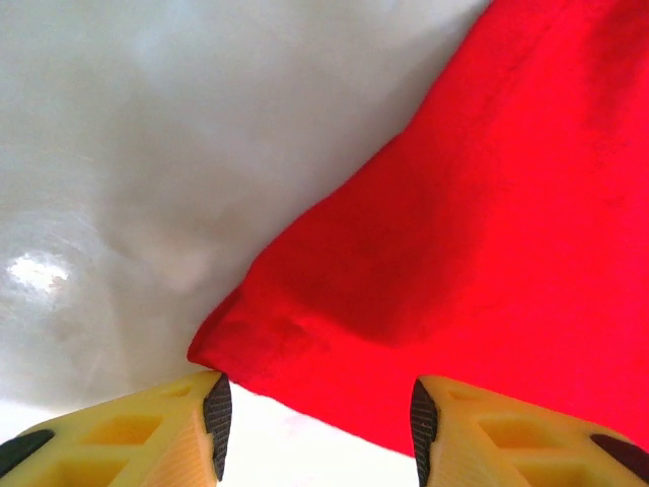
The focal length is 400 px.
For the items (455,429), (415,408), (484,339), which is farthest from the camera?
(484,339)

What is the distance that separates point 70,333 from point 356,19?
0.087 meters

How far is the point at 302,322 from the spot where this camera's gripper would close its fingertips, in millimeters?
17

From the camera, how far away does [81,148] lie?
73 mm

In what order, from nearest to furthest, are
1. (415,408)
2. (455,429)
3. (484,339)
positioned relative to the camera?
1. (455,429)
2. (415,408)
3. (484,339)

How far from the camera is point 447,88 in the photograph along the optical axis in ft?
0.284

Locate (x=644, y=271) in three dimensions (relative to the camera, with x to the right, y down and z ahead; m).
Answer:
(0.100, 0.007, 0.120)

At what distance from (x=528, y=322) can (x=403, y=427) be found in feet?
0.160

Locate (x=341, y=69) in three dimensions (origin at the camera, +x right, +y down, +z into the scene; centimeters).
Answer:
(0.5, -3.6, 8.0)

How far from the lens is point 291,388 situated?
0.102 m

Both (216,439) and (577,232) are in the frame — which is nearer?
(216,439)

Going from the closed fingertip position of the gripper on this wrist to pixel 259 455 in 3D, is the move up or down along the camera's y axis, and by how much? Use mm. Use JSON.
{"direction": "down", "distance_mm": 24}

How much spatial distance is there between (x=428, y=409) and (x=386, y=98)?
0.215ft

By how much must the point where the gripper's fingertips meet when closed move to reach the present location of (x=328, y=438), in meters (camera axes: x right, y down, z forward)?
(0.002, 0.022, 0.022)

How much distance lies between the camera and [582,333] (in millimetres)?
124

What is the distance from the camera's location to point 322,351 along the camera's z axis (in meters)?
0.101

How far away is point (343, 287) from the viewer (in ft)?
0.320

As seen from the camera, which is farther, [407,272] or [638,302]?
[638,302]

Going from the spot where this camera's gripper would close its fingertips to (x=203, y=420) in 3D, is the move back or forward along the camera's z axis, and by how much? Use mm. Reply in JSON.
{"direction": "back", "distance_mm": 18}

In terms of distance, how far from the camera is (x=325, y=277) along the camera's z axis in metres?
0.095

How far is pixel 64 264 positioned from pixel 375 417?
89 mm

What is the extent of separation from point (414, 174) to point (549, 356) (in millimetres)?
78

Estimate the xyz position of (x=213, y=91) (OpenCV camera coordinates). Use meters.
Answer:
(-0.020, -0.029, 0.075)

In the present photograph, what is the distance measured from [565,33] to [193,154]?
0.285 feet

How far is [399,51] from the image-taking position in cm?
8.2

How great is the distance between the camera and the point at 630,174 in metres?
0.106

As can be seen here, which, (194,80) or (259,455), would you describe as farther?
(259,455)
